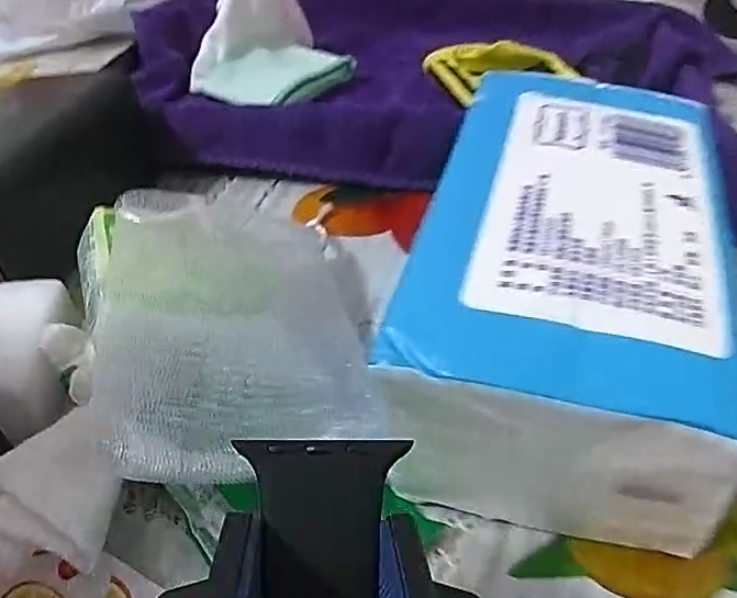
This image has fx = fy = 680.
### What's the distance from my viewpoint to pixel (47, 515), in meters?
0.160 m

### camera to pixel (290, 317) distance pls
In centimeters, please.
20.7 cm

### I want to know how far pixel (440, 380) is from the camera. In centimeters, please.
14.3 cm

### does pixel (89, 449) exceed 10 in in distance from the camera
no

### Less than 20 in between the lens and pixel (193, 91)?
yes

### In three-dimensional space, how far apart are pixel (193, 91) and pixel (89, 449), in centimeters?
25.5 cm

